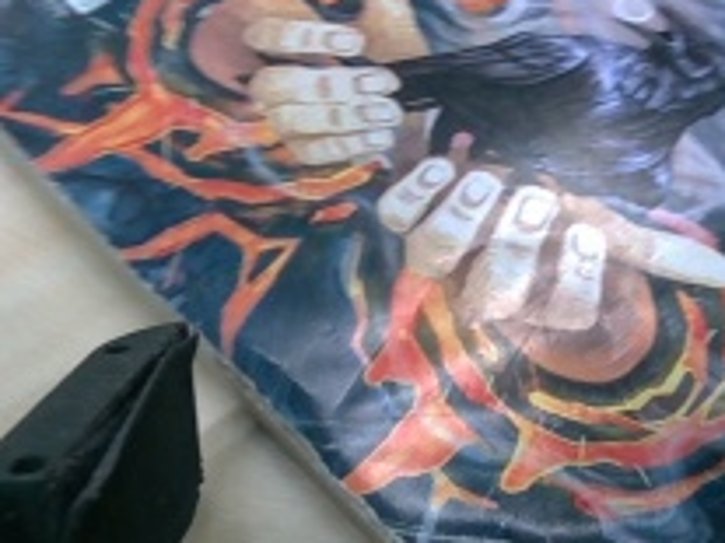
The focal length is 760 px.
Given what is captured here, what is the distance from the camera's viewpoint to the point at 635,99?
134 mm

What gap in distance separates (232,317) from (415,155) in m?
0.04

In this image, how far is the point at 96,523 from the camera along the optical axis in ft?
0.22

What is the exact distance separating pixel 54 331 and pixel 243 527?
4.3 cm

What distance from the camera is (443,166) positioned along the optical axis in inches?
5.07

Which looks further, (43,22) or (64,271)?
(43,22)

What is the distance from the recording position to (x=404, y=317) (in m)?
0.12

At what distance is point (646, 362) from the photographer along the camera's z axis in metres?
0.10

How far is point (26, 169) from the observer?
135 millimetres

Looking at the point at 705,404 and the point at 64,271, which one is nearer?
the point at 705,404

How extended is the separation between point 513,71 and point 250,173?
51mm

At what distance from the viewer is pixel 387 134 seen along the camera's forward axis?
12.7cm

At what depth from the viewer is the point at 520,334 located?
0.11 metres

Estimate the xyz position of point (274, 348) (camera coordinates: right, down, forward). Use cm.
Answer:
(-1.3, 1.2, 11.6)

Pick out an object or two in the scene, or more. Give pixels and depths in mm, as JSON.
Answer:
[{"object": "magazine", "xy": [541, 190], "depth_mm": 126}]

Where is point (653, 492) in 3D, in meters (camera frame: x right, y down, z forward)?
(0.036, 0.027, 0.091)

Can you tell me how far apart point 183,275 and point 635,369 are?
0.07m

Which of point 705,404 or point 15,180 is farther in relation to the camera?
point 15,180
